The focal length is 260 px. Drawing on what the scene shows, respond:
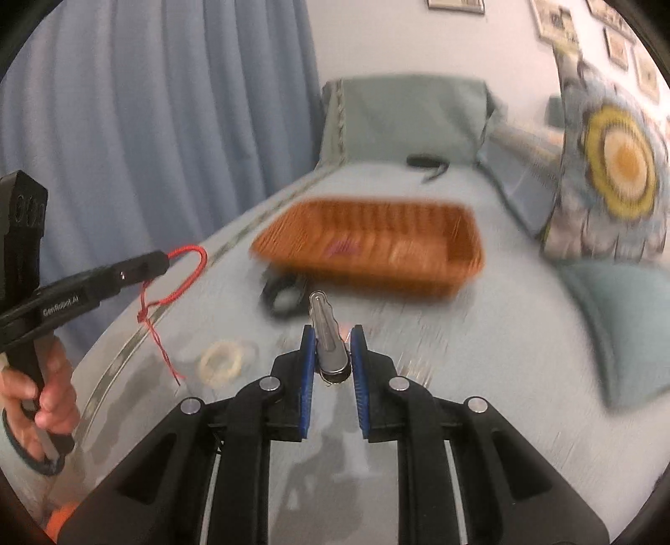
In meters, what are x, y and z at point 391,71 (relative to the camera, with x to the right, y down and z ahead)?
(0.291, -1.010, 0.990)

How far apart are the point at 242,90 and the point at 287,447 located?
0.92 metres

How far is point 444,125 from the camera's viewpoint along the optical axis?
92.4cm

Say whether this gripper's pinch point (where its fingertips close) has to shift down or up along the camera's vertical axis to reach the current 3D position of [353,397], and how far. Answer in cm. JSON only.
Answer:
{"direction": "down", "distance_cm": 7.4}

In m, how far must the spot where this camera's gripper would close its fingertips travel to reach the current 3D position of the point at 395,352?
0.13

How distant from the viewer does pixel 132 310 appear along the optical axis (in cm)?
37.6

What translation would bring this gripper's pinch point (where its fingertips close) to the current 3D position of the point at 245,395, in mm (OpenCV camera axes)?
(-29, 2, -58)

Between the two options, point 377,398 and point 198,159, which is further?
point 198,159

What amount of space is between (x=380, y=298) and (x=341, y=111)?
1.09 metres

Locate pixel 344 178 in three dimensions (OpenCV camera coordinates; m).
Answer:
(0.034, -0.320, 0.846)

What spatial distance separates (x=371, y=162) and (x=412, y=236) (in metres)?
0.83

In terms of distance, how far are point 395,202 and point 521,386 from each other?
1.054 ft

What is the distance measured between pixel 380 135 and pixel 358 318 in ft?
3.37

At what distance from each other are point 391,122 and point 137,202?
3.400ft

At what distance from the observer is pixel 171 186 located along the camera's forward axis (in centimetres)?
52.7

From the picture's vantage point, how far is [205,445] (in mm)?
56

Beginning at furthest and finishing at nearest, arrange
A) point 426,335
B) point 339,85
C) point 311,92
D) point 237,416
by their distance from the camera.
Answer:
point 311,92
point 339,85
point 426,335
point 237,416

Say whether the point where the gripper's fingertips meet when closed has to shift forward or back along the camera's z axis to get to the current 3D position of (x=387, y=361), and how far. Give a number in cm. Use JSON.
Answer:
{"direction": "back", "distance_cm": 3.5}

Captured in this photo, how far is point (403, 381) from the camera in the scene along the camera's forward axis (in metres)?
0.08

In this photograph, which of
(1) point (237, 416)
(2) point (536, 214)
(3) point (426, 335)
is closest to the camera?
(1) point (237, 416)

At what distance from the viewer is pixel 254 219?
0.61m

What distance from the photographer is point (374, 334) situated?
265mm

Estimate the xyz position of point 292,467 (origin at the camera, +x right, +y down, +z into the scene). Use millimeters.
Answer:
(-33, 155, 160)

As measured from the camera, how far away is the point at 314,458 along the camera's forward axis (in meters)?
0.17

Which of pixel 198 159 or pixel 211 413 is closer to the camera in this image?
pixel 211 413

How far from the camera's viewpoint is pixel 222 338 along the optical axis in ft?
0.94

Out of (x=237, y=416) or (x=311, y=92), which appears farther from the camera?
(x=311, y=92)
